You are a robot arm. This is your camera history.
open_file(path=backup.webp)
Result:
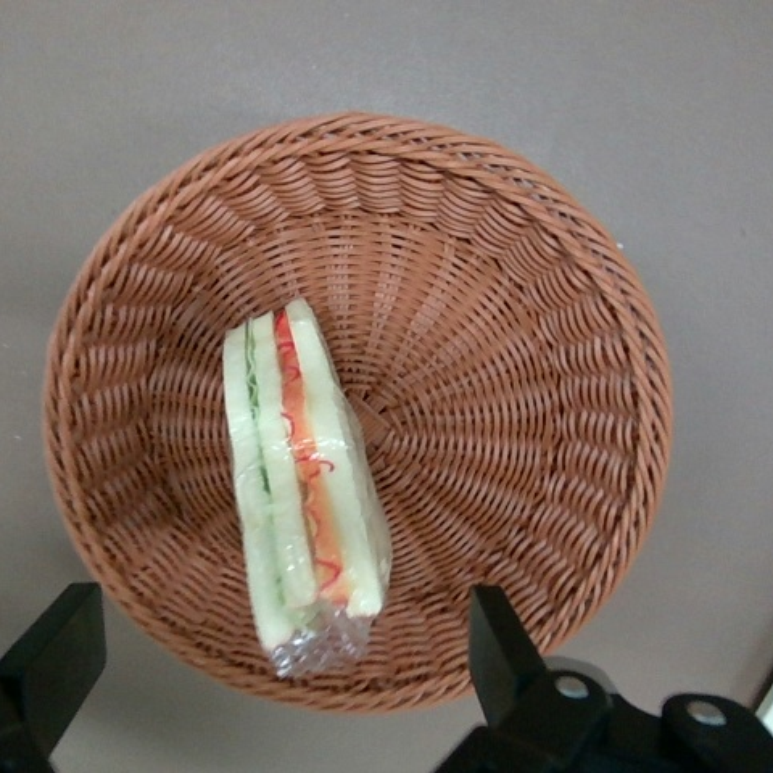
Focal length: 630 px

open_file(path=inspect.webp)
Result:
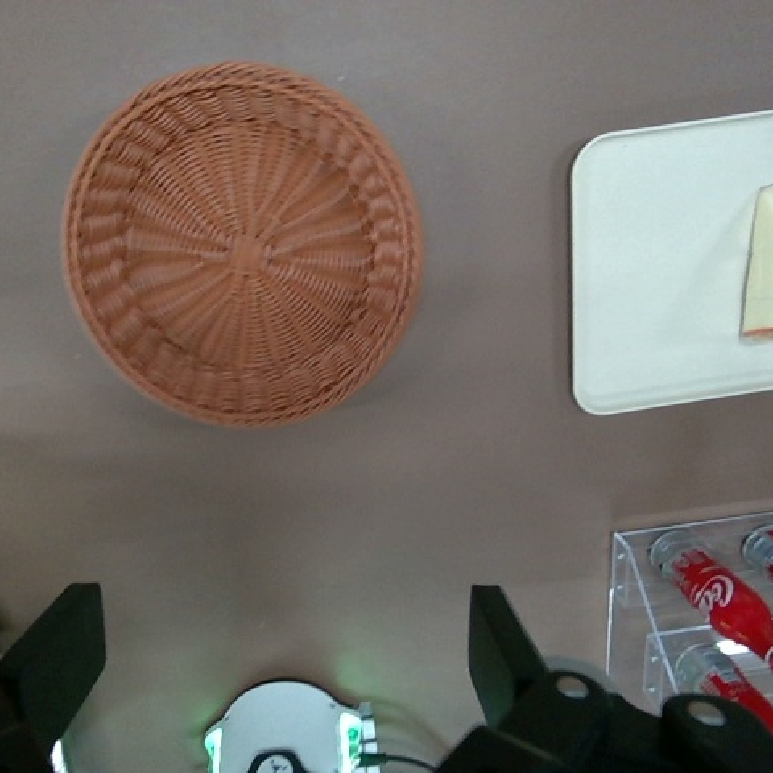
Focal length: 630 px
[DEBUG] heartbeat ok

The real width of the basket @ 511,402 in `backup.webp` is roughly 11 in.
